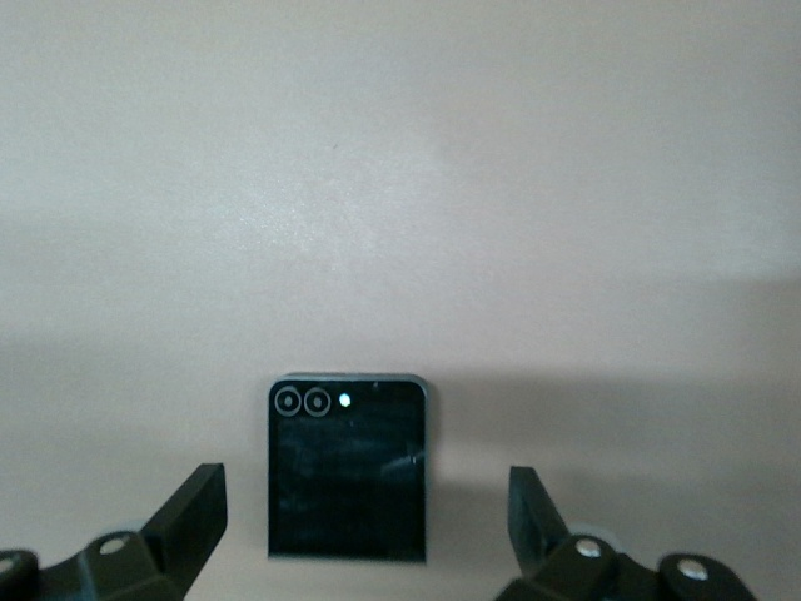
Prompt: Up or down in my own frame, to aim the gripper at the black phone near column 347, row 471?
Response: Down

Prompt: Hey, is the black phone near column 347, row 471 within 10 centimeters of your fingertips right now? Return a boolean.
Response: True

